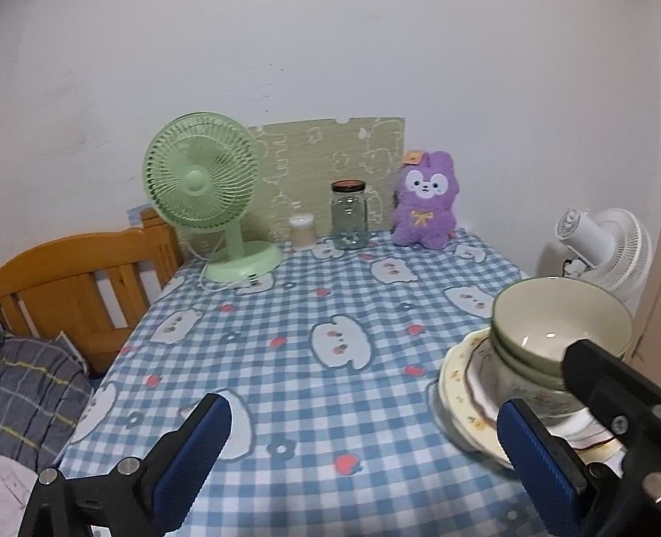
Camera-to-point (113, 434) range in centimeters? 29
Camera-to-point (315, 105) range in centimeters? 67
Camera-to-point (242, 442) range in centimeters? 29
